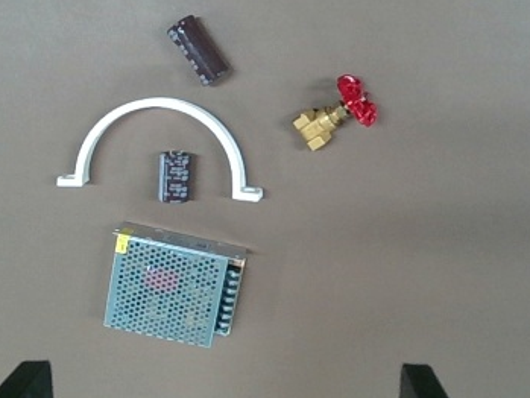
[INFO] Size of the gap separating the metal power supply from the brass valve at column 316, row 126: 120 millimetres
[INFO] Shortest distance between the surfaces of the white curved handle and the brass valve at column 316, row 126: 57 millimetres
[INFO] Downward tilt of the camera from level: 76°
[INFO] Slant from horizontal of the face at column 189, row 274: 3°
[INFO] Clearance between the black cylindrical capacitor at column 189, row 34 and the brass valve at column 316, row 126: 78 millimetres
